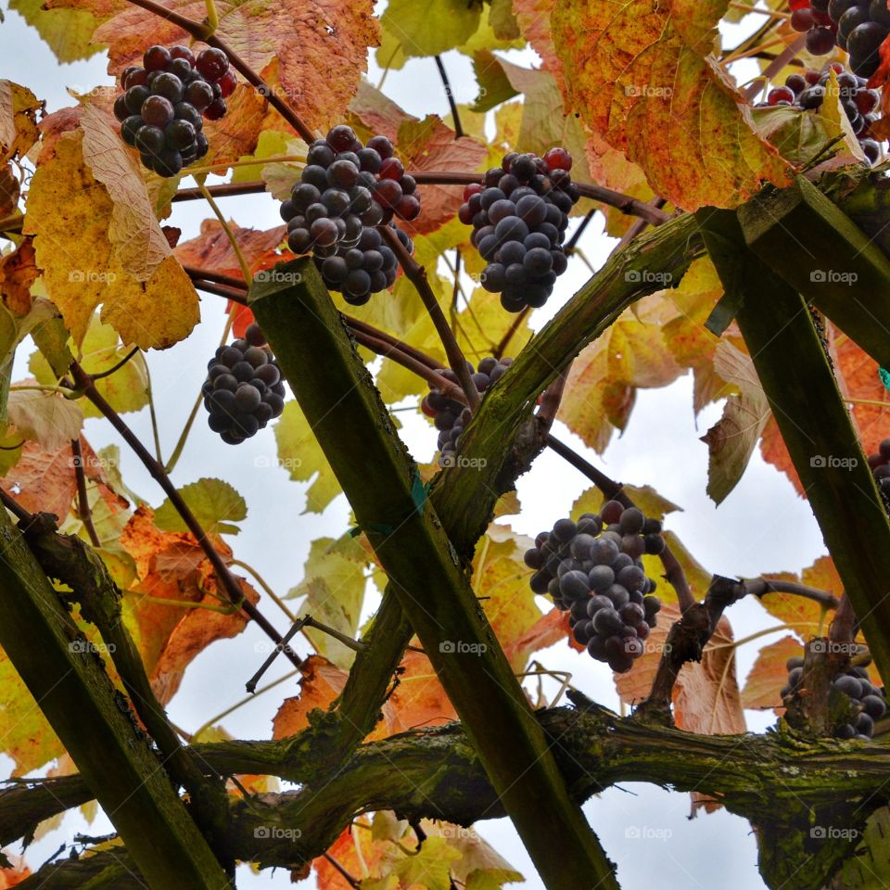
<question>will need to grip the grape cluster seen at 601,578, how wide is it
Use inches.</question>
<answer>Maybe 3.8 inches.</answer>
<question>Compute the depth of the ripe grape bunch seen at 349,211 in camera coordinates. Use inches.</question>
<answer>That's 38.6 inches.</answer>
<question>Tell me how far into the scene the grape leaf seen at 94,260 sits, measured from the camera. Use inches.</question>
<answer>Estimated at 39.2 inches.</answer>
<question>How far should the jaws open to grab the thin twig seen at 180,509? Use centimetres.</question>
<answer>Somewhere near 0.8 centimetres.</answer>
